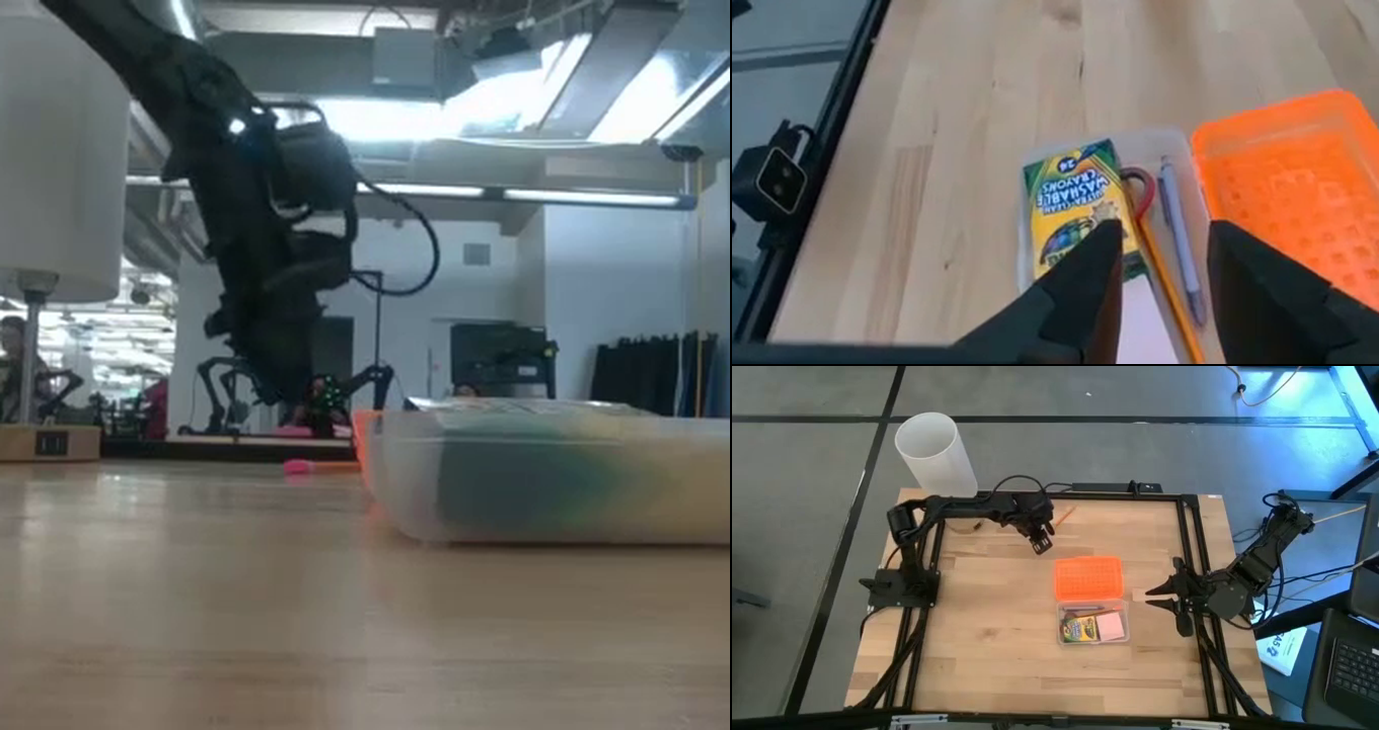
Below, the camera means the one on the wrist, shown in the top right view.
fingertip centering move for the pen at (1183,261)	4 centimetres right, then 13 centimetres down
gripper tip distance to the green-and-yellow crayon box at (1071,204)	25 centimetres
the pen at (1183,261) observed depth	36 centimetres
